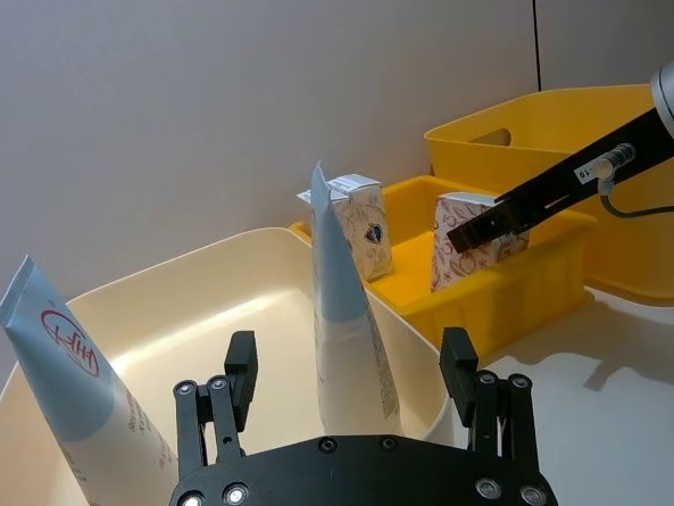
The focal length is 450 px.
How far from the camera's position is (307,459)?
0.127 metres

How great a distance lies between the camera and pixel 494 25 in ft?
1.722

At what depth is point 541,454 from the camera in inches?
9.84

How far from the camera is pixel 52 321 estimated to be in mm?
197

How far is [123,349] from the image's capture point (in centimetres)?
44.5

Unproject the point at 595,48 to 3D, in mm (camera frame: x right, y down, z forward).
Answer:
(340, -270, 591)

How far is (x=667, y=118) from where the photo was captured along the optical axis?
0.662 ft

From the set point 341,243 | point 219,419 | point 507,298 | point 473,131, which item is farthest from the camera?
point 473,131

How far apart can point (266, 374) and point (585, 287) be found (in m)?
0.280

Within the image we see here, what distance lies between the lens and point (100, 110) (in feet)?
1.296

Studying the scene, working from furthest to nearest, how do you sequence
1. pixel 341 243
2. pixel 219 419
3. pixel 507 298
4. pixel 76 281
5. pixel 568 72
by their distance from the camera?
pixel 568 72 → pixel 76 281 → pixel 507 298 → pixel 341 243 → pixel 219 419

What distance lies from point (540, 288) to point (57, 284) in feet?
1.398

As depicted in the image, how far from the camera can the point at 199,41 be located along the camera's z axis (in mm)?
410

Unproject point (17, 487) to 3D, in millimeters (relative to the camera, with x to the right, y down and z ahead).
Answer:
(-194, 143, 266)

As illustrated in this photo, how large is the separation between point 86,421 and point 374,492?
0.132 metres

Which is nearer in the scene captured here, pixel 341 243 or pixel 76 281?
pixel 341 243

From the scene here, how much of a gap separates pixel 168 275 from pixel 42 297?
25.3cm

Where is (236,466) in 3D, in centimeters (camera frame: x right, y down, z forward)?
(-2.9, 6.1, 12.5)

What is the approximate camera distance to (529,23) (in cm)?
54.2

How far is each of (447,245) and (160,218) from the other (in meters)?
0.278

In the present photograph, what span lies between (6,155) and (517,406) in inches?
17.04

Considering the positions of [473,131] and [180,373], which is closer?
[180,373]

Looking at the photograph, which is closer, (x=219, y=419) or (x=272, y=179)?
(x=219, y=419)
